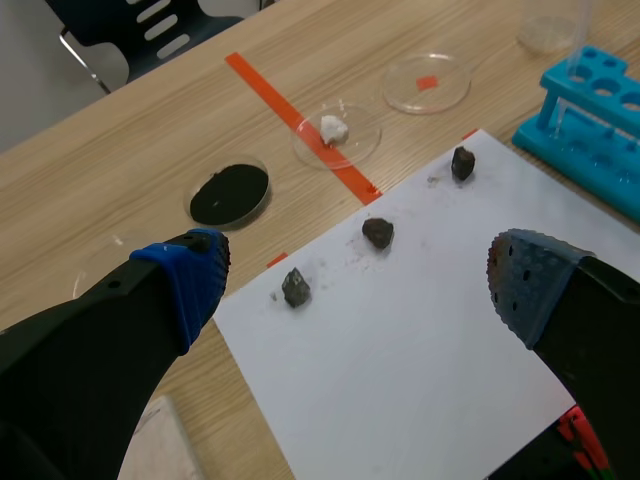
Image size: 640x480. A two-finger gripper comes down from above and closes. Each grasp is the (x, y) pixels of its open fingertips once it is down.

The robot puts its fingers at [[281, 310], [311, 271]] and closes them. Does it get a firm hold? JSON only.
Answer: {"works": true}

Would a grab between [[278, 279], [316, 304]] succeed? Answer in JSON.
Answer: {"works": true}

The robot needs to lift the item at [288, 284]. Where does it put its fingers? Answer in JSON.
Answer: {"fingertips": [[273, 305], [319, 277]]}

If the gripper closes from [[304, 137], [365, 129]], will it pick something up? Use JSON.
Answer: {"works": true}

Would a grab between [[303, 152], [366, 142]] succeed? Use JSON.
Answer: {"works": false, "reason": "slips"}

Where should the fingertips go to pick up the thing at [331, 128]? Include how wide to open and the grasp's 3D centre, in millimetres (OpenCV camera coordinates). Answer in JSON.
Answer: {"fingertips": [[313, 135], [357, 131]], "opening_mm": 46, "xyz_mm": [12, -118, 405]}

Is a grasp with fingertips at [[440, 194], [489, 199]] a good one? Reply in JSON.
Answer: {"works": false, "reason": "misses"}

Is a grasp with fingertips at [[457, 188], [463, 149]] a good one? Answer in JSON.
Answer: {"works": true}

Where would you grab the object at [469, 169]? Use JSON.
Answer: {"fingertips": [[439, 166], [486, 170]]}

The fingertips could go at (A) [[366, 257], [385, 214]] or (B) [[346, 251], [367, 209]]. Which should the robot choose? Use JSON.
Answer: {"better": "A", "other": "slips"}

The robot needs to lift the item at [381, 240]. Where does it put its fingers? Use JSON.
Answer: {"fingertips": [[341, 223], [415, 247]]}

